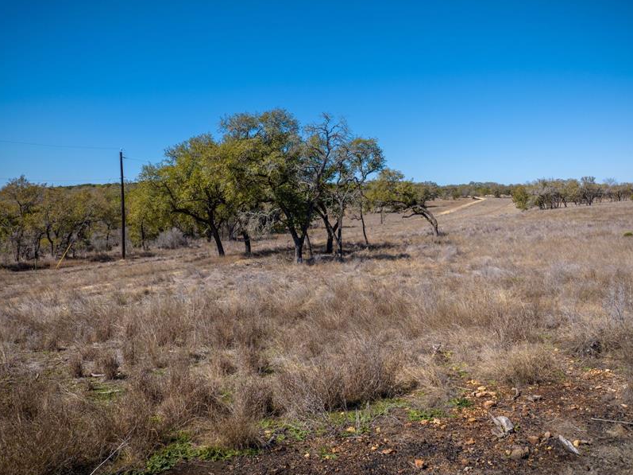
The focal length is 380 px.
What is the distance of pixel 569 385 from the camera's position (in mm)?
5257

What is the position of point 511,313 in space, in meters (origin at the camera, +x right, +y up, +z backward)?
(4.07, -1.58, -7.82)

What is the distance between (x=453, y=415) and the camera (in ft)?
15.6

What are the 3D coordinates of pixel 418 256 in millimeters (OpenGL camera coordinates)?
(5895, -1050, -21530)

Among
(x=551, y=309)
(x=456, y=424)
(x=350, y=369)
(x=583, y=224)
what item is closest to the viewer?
(x=456, y=424)

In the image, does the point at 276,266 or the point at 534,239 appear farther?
the point at 534,239

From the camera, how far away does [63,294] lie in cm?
1599

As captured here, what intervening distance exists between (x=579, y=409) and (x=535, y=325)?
3.25 metres

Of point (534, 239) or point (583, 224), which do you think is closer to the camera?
point (534, 239)

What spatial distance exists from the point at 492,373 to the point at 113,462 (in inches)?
194

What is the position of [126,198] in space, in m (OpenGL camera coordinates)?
(-18.02, 3.81, -36.88)

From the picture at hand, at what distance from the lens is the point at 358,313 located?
903 cm

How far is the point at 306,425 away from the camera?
467 cm

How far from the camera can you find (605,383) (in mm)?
5192

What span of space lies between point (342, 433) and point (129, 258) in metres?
35.0

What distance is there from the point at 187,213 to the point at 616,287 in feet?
88.6

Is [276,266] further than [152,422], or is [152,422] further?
[276,266]

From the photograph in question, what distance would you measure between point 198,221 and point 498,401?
28.3m

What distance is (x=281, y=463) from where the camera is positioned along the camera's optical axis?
13.2 feet

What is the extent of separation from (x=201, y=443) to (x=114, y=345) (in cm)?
495

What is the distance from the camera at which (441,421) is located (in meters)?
4.63

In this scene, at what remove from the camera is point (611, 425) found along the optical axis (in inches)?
166

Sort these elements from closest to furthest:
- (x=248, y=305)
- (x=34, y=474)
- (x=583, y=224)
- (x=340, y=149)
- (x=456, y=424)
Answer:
(x=34, y=474) < (x=456, y=424) < (x=248, y=305) < (x=340, y=149) < (x=583, y=224)
